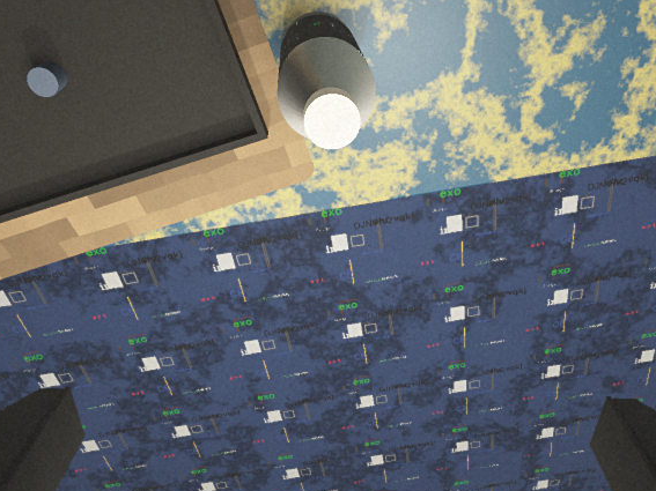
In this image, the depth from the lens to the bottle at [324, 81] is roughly 29.9cm.
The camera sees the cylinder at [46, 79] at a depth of 41.4cm.
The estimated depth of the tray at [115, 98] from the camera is 44.4cm.
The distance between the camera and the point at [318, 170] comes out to 48.9cm.
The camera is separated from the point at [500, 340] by 166.2cm.
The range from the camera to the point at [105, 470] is 186.9cm.
